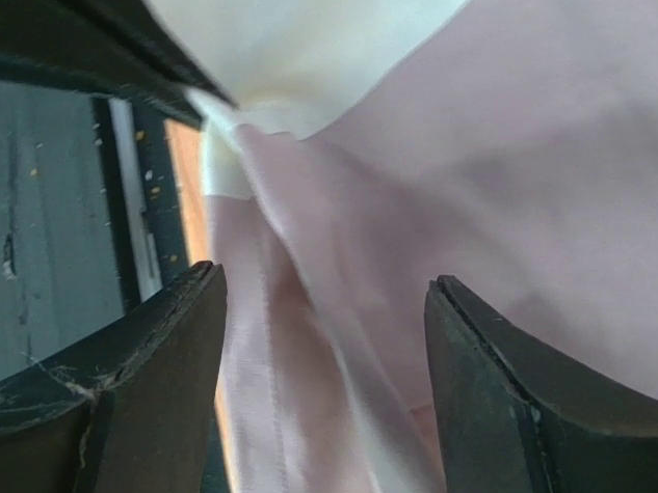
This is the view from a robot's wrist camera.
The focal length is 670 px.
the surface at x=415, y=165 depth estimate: 19.1 cm
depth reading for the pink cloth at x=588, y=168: 16.4 cm
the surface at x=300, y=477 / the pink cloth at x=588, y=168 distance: 11.6 cm
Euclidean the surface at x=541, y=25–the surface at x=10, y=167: 23.8 cm
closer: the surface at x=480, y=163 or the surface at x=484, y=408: the surface at x=484, y=408
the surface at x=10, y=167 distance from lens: 29.9 cm
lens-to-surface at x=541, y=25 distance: 16.9 cm
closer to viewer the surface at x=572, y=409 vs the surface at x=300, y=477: the surface at x=572, y=409
